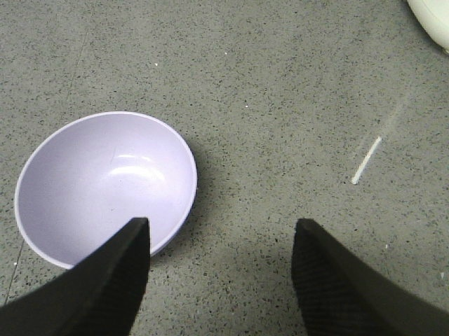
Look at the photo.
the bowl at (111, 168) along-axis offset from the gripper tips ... 0.194 meters
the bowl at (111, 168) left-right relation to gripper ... Left
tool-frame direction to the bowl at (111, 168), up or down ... Down
